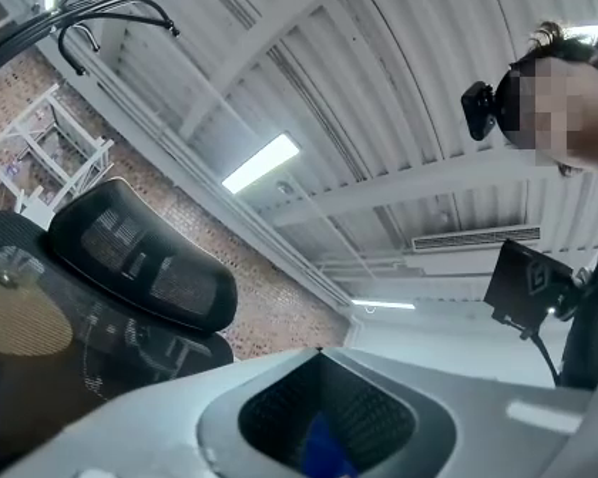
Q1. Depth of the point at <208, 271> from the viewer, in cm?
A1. About 41.2 centimeters.

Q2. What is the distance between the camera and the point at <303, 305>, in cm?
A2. About 405.3 centimeters.

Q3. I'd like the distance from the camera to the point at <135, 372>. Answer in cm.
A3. About 27.8 centimeters.

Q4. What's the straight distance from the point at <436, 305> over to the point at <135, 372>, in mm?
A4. About 4446 millimeters.

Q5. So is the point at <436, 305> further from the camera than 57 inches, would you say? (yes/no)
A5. Yes.

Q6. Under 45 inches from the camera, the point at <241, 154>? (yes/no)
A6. No.

